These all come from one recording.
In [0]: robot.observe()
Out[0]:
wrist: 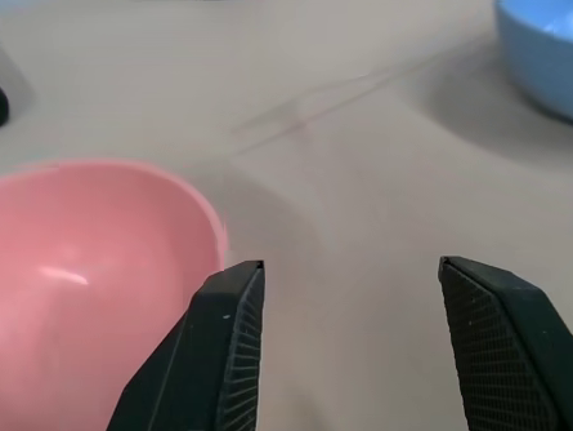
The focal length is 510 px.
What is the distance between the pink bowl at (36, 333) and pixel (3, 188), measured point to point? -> ~6.4 cm
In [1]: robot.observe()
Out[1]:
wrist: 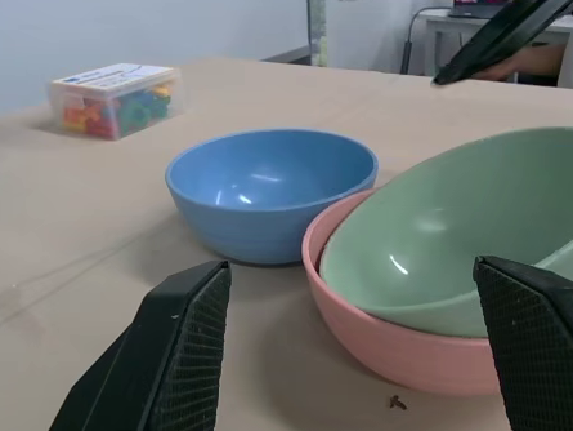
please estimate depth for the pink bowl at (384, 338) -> ~19.0 cm
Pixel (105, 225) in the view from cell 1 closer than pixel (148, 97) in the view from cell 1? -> Yes
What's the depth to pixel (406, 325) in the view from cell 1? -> ~18.5 cm
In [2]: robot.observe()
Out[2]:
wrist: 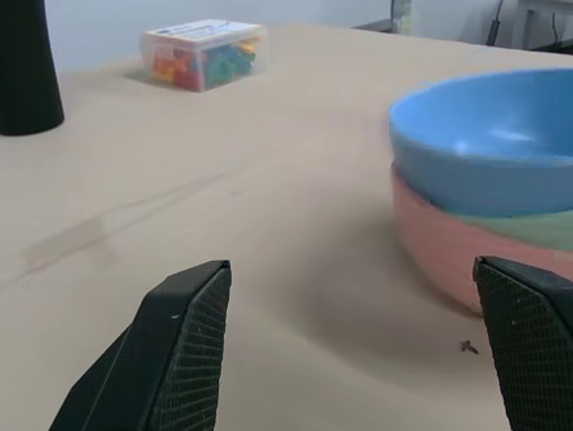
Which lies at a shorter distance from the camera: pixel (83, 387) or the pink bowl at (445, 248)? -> Pixel (83, 387)
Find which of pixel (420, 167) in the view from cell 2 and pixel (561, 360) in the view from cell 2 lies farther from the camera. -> Pixel (420, 167) in the view from cell 2
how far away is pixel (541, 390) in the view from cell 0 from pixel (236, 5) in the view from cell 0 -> ~47.3 cm
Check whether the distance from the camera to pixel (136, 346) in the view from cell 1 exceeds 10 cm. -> No
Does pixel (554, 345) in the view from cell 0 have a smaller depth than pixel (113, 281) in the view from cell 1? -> Yes
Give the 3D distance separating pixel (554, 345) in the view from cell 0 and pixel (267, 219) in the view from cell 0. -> ~18.9 cm
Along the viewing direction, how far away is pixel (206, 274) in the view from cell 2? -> ~9.0 cm
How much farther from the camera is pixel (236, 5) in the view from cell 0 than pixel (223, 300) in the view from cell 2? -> 37.7 cm
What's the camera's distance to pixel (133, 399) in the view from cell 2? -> ~6.1 cm
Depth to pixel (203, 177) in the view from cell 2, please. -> ~40.2 cm
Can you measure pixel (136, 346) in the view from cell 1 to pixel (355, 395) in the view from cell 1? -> ~17.9 cm
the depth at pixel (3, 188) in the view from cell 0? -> ~22.0 cm
